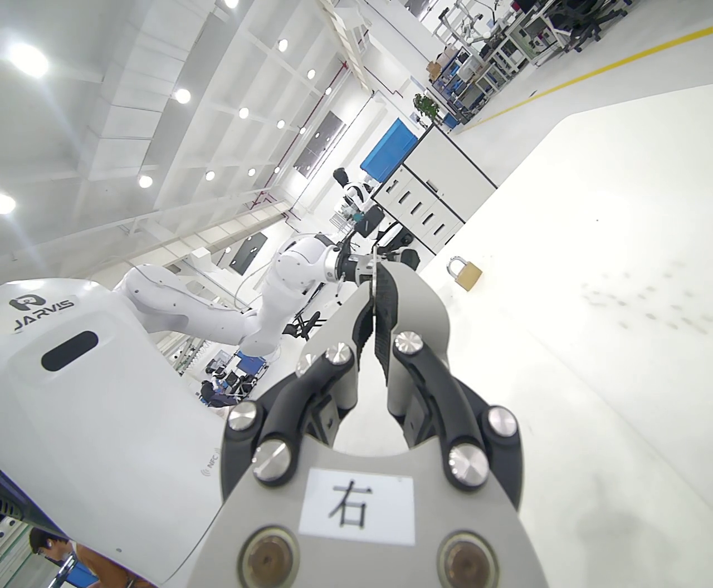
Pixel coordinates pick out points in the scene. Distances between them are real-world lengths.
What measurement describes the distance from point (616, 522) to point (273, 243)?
6.065m

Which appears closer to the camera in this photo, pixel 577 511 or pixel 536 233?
pixel 577 511

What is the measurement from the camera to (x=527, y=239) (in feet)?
1.344

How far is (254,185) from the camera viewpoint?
5.811 meters

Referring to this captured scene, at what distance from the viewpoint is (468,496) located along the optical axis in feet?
0.169

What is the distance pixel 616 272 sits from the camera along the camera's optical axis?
0.817 feet

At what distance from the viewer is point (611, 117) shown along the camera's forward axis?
41.6 cm

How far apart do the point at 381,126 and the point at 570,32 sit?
11.354ft

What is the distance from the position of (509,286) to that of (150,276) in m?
0.622

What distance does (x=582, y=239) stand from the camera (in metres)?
0.313

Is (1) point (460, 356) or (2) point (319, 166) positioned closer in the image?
(1) point (460, 356)

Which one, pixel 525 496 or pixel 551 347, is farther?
pixel 551 347

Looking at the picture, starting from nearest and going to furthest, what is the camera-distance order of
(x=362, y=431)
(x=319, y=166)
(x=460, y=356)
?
(x=460, y=356), (x=362, y=431), (x=319, y=166)

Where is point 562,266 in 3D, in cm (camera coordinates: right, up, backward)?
(23.6, 1.8, -31.4)

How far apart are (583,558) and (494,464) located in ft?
0.610

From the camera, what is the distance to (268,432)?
0.063 m

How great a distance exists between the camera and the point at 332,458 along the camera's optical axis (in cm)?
5.7

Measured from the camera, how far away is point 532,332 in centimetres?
29.5

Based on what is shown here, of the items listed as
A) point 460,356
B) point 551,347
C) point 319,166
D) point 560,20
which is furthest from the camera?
point 319,166

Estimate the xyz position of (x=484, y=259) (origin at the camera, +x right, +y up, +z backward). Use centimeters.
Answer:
(21.9, 4.1, -48.3)

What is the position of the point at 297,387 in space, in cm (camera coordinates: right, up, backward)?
(-1.9, -3.1, -7.7)

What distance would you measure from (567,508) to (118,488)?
44.5 centimetres

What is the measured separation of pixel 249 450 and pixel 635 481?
229 millimetres
